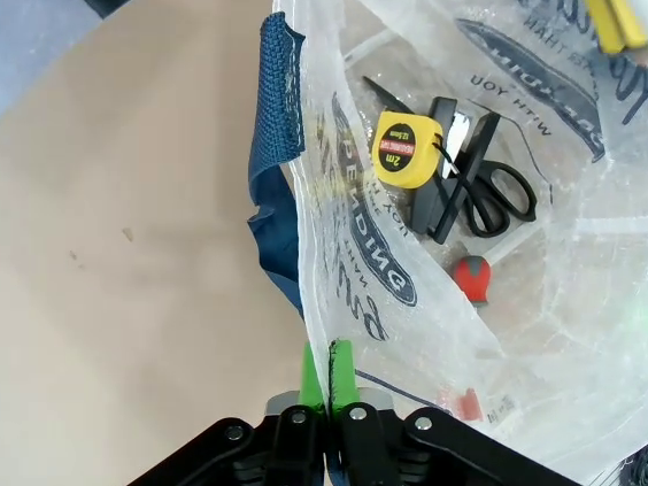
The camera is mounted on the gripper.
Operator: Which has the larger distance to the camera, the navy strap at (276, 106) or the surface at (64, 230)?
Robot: The surface at (64, 230).
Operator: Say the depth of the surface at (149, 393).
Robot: Roughly 34.1 cm.
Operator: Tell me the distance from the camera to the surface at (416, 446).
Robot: Roughly 9.3 cm.
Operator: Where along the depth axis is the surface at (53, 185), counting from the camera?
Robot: Roughly 32.4 cm.
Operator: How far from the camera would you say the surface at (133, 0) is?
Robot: Roughly 32.3 cm.
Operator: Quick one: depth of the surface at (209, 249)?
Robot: Roughly 34.3 cm.
